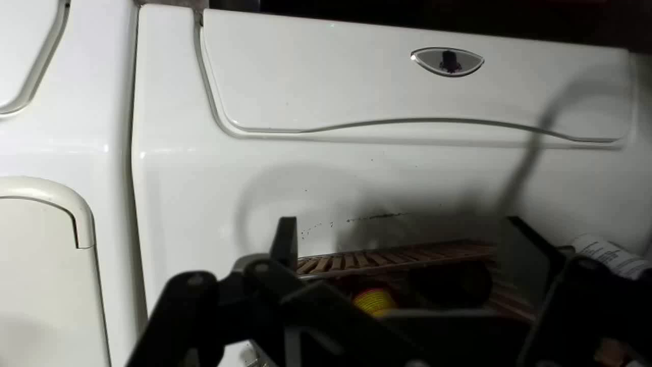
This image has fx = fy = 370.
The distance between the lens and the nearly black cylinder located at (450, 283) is 444 millimeters.
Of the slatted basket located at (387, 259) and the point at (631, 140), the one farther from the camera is the point at (631, 140).
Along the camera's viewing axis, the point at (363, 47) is 426 millimeters out.
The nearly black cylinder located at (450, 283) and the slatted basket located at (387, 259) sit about 96 millimeters from each other.
